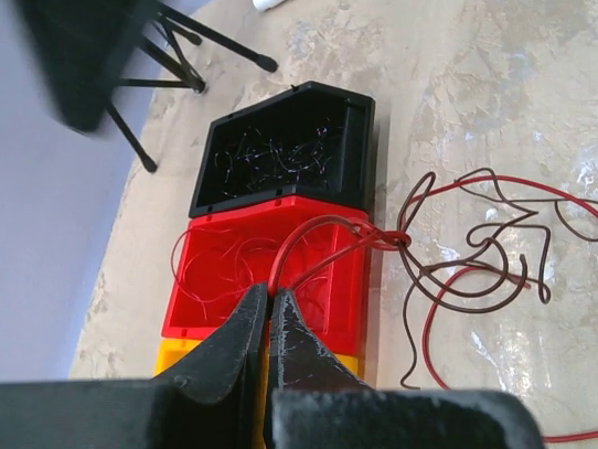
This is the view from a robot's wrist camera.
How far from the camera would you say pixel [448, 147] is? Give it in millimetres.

379 millimetres

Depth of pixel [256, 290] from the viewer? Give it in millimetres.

135 millimetres

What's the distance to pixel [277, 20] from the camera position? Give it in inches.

25.0 inches

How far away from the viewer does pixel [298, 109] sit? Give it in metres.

0.425 metres

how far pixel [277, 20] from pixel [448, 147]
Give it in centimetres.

38.5 centimetres

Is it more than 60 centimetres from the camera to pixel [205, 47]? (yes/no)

yes

